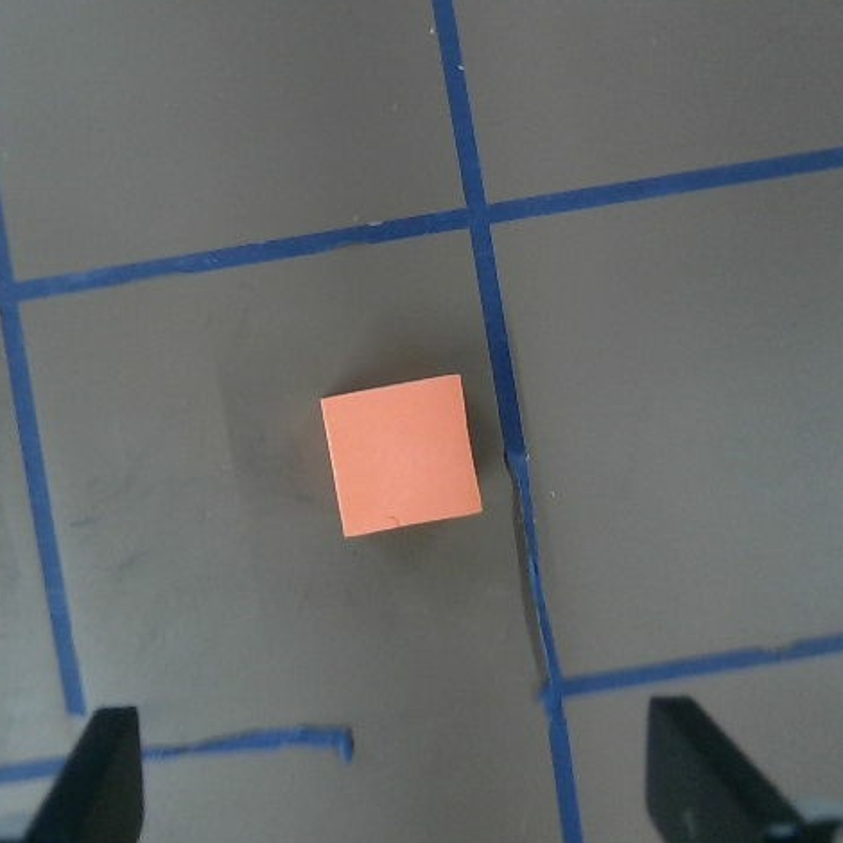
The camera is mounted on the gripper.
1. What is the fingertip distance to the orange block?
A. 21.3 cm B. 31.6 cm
A. 21.3 cm
